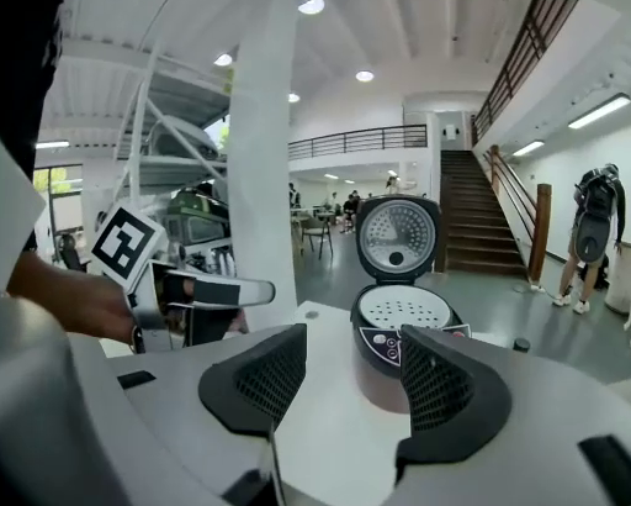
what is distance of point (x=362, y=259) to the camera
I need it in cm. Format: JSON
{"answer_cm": 55}

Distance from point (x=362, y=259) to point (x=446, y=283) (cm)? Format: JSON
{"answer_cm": 194}

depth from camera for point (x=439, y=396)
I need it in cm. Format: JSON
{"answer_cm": 6}

